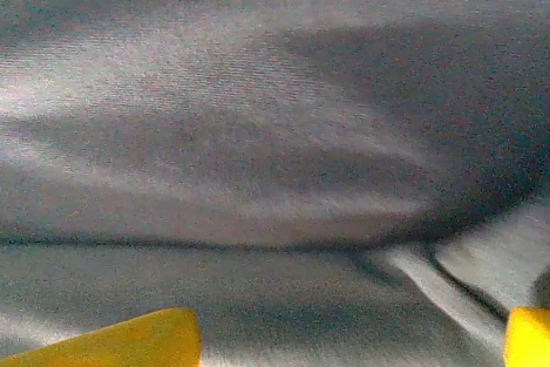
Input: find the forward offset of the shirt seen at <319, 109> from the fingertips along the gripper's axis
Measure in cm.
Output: 5.2 centimetres
